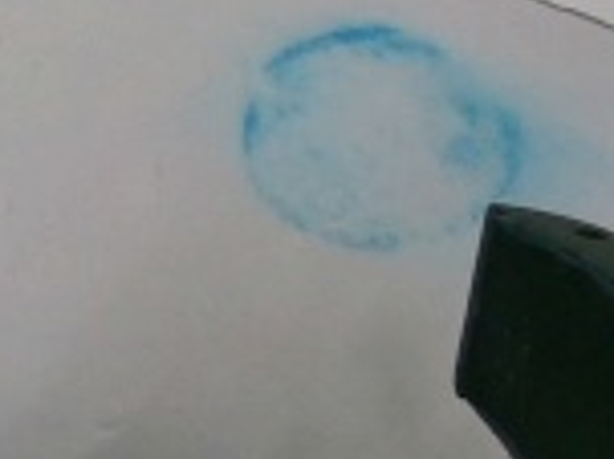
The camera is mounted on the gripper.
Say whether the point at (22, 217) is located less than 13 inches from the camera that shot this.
Yes.
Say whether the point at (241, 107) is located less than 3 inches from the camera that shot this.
No.
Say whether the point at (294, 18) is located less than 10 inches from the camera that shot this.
Yes.
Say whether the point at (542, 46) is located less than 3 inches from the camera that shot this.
No.
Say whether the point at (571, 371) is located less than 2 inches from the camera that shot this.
No.
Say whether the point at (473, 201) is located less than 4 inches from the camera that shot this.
No.
